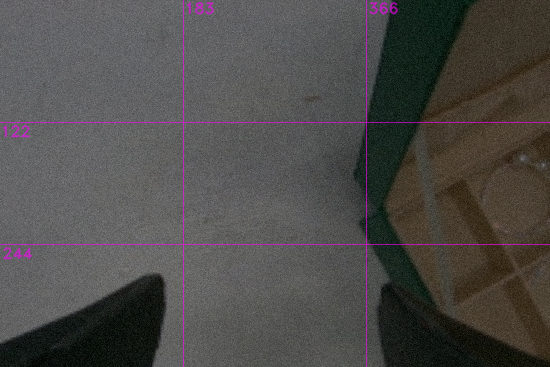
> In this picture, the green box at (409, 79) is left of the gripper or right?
right
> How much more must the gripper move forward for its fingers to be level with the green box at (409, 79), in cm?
6.9
